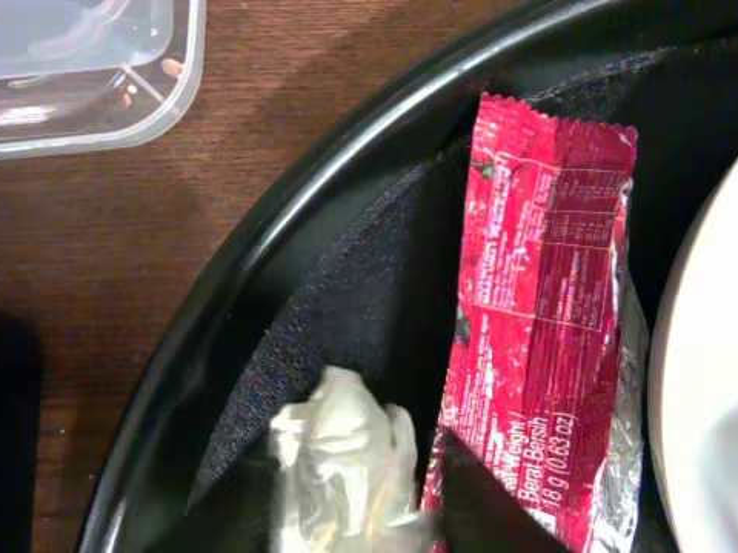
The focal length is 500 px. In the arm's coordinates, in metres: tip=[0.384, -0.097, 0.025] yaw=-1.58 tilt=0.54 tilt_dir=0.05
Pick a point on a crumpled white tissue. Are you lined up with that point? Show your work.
Crumpled white tissue: at (337, 447)
Spot straight below the gripper: (356, 453)
Error right in the picture ~ -0.004 m
Error up in the picture ~ 0.000 m
Picture right, in the arm's axes = (cos(yaw), sin(yaw)) = (cos(-1.58), sin(-1.58)) = (-0.009, -1.000)
Picture up, in the arm's axes = (-sin(yaw), cos(yaw)) = (1.000, -0.009)
Move = error right * picture right + error up * picture up = -0.004 * (-0.009, -1.000) + 0.000 * (1.000, -0.009) = (0.000, 0.004) m
Target = tip + move = (0.384, -0.097) + (0.000, 0.004) = (0.384, -0.093) m
Distance to move = sqrt(0.000**2 + 0.004**2) = 0.004 m
Lined up (within 0.02 m)? 0.004 < 0.02, so yes
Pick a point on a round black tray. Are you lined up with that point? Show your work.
Round black tray: at (199, 361)
Spot straight below the gripper: (356, 453)
Error right in the picture ~ -0.038 m
Error up in the picture ~ 0.015 m
Picture right, in the arm's axes = (cos(yaw), sin(yaw)) = (cos(-1.58), sin(-1.58)) = (-0.009, -1.000)
Picture up, in the arm's axes = (-sin(yaw), cos(yaw)) = (1.000, -0.009)
Move = error right * picture right + error up * picture up = -0.038 * (-0.009, -1.000) + 0.015 * (1.000, -0.009) = (0.015, 0.038) m
Target = tip + move = (0.384, -0.097) + (0.015, 0.038) = (0.399, -0.059) m
Distance to move = sqrt(0.015**2 + 0.038**2) = 0.041 m
Lined up (within 0.02 m)? 0.041 >= 0.02, so no
